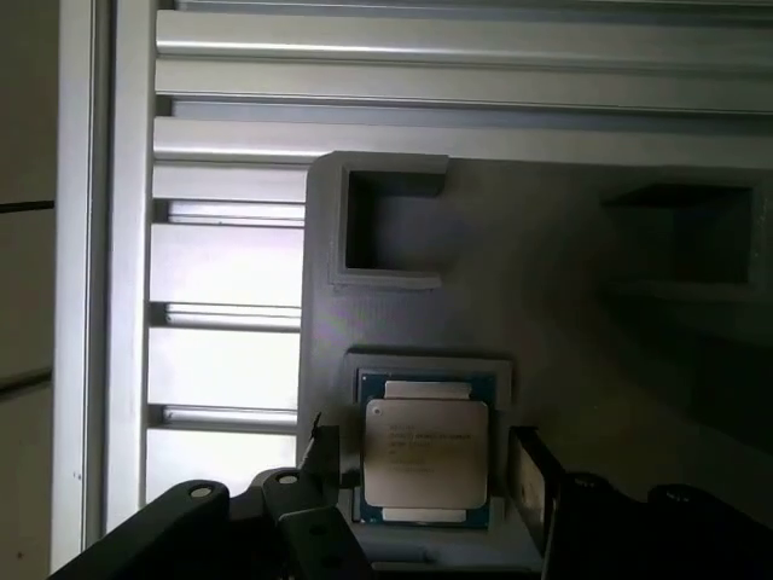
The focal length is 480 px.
### Could you tell me whether the thin silvery-white square cpu would fit into a gap 10 cm wide? Return a boolean.
True

